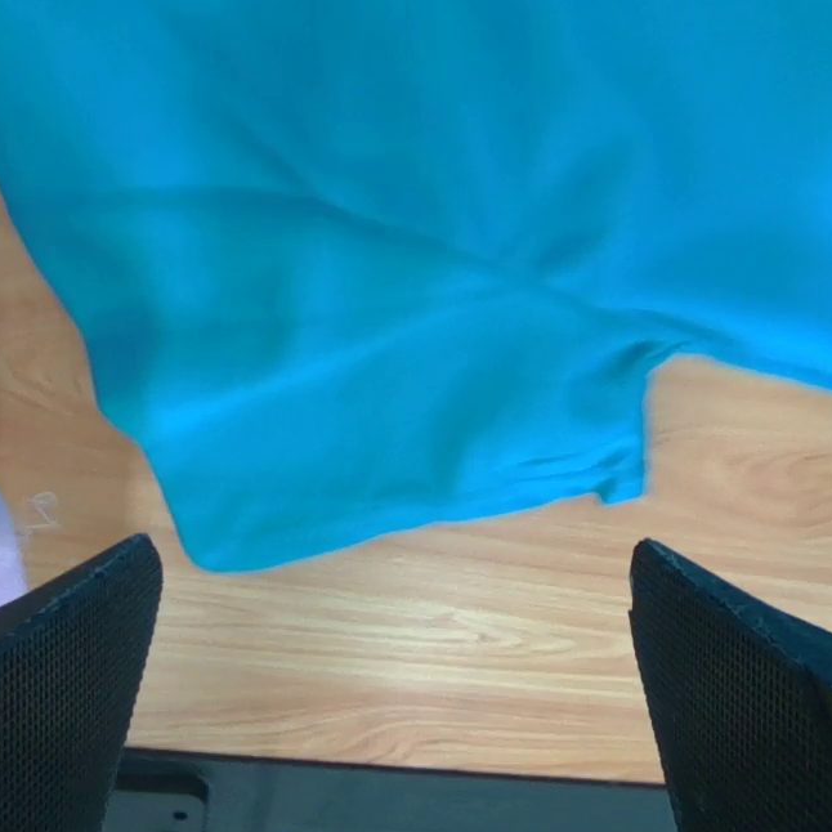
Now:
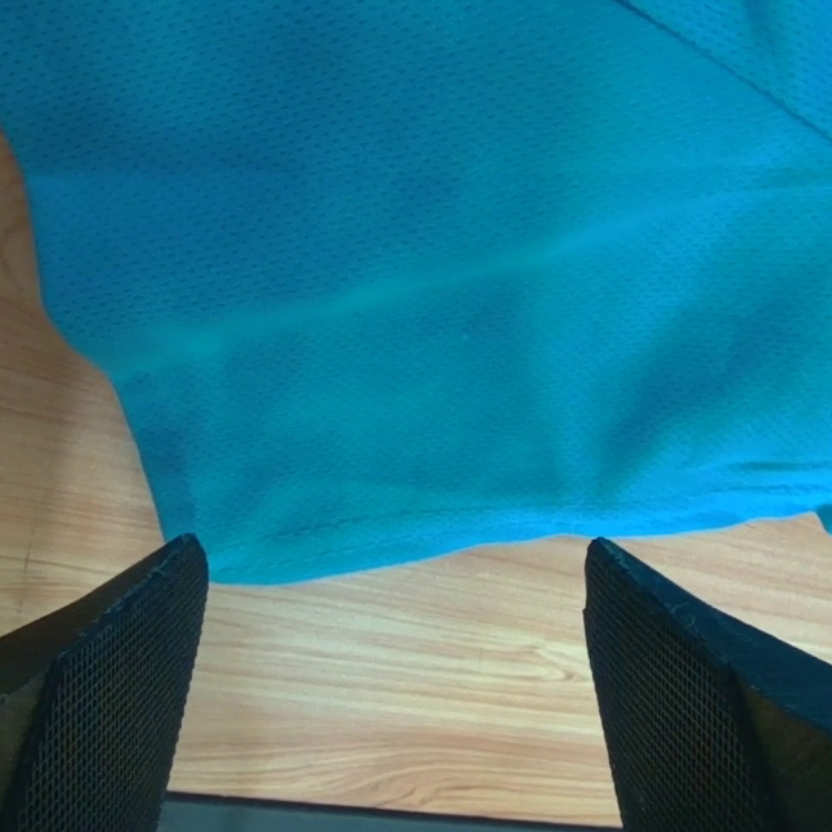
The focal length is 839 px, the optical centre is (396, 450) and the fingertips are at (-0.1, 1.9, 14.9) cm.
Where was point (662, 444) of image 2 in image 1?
[472, 455]
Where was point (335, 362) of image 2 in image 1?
[268, 424]
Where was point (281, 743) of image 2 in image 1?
[288, 706]
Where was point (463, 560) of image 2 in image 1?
[380, 549]
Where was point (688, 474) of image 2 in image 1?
[495, 472]
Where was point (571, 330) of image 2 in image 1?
[401, 391]
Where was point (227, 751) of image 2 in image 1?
[250, 715]
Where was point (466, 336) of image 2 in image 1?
[340, 401]
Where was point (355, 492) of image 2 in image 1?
[294, 504]
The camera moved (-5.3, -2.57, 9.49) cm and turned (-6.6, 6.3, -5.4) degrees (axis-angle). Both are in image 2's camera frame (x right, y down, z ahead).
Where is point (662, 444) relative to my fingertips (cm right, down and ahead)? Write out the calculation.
Same point in image 1: (472, 455)
Lens distortion: small
With the camera's turn undone = (472, 455) rotated by (6.6, -6.3, 5.4) degrees = (383, 361)
Disparity in x = 383 - 662 = -279 px
Pixels from centre = 383 - 396 = -13 px
Depth = (focal length * move right - pixels from centre * move ahead) / disparity = (839 * (-5.3) - (-13) * 9.49) / (-279) = (-4446.7 - (-123.37)) / (-279) = -4323.33 / (-279) = 15.5 cm
Right of the camera = (x - centre x) * depth / focal length = (662 - 396) * 15.5 / 839 = 4.9 cm
Down from the camera = (y - centre y) * depth / focal length = (444 - 450) * 15.5 / 839 = -0.1 cm
Offset = (right, down, depth) - fingertips = (4.9, -0.1, 15.5) - (-0.1, 1.9, 14.9) = (5.0, -2.0, 0.6) cm
If I closed now, would that point be between the fingertips? no
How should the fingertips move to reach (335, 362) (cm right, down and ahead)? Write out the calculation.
Same point in image 1: (268, 424)
Lens distortion: small
With the camera's turn undone = (268, 424) rotated by (6.6, -6.3, 5.4) degrees = (177, 308)
Disparity in x = 177 - 335 = -158 px
Pixels from centre = 177 - 396 = -219 px
Depth = (focal length * move right - pixels from centre * move ahead) / disparity = (839 * (-5.3) - (-219) * 9.49) / (-158) = (-4446.7 - (-2078.31)) / (-158) = -2368.39 / (-158) = 15.0 cm
Right of the camera = (x - centre x) * depth / focal length = (335 - 396) * 15.0 / 839 = -1.1 cm
Down from the camera = (y - centre y) * depth / focal length = (362 - 450) * 15.0 / 839 = -1.6 cm
Offset = (right, down, depth) - fingertips = (-1.1, -1.6, 15.0) - (-0.1, 1.9, 14.9) = (-1.0, -3.5, 0.1) cm
If I closed now, would that point be between the fingertips? no
